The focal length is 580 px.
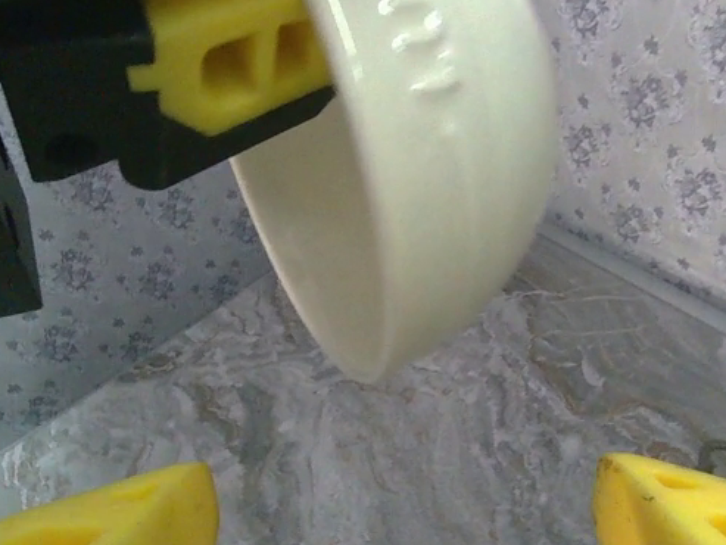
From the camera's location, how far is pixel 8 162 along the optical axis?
8.9 centimetres

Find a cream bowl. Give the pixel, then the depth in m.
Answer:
[411, 165], 0.083 m

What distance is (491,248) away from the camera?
9.9 cm

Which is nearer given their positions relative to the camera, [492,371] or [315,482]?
[315,482]

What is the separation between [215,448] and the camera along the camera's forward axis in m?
0.51

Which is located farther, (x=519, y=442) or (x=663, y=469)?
(x=519, y=442)

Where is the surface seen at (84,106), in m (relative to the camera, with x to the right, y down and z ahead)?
(-0.033, -0.020, 0.070)

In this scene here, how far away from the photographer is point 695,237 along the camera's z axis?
0.48 meters

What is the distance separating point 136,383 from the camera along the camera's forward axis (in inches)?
23.13

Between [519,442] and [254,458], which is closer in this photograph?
[519,442]

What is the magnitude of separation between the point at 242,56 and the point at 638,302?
1.659ft

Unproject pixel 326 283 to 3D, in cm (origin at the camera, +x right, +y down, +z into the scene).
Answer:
(-1.0, 0.3, 16.6)

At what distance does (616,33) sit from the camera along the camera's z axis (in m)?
0.43

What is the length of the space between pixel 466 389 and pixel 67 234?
1.320 ft

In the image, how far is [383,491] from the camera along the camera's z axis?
44.5cm

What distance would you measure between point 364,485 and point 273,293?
25.1cm

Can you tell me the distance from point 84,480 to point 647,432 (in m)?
0.47

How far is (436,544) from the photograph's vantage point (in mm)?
407
